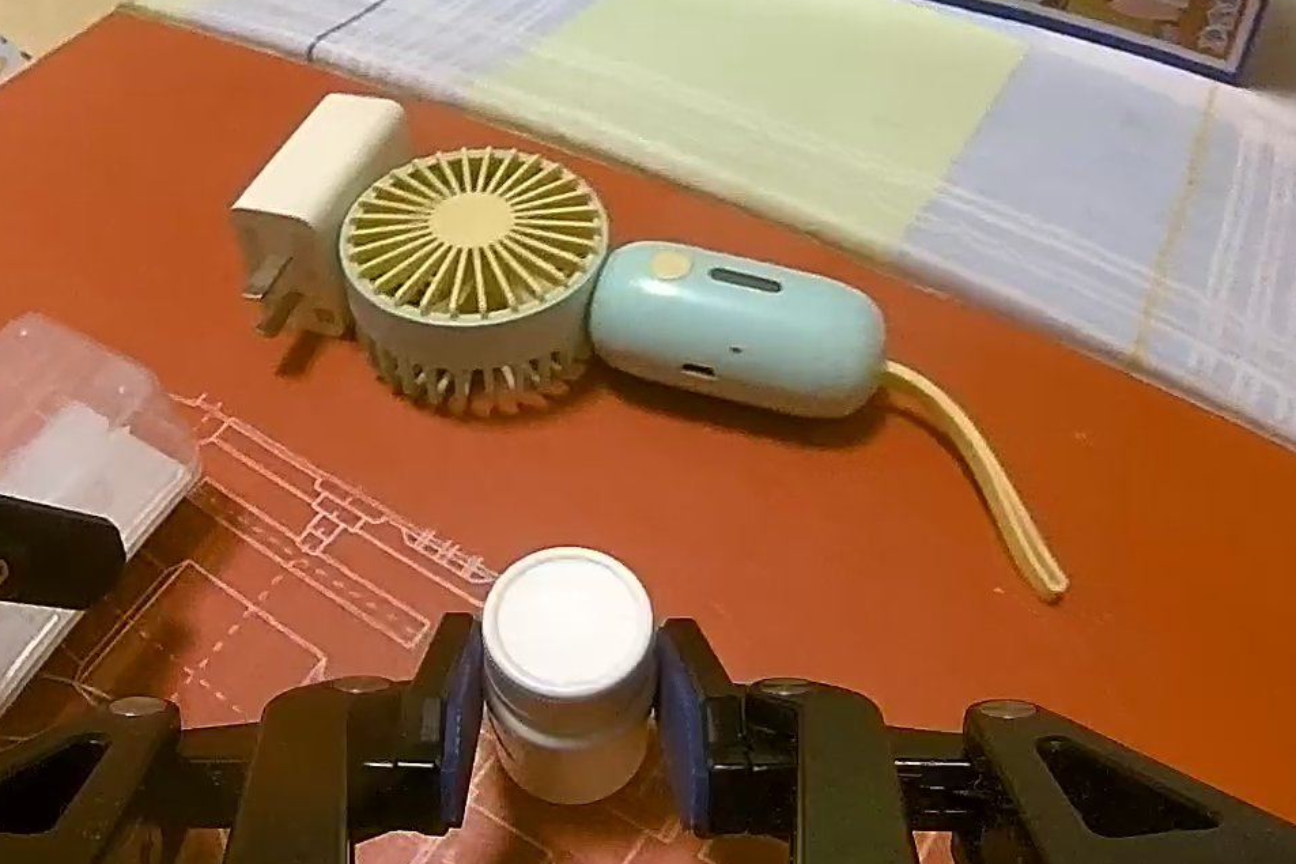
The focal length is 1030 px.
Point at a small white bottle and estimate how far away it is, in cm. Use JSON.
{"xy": [567, 621], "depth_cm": 12.4}
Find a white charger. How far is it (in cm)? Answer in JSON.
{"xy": [287, 215], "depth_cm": 23.1}
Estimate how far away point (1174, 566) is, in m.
0.200
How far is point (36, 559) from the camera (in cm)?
14.9
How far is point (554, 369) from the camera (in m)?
0.236
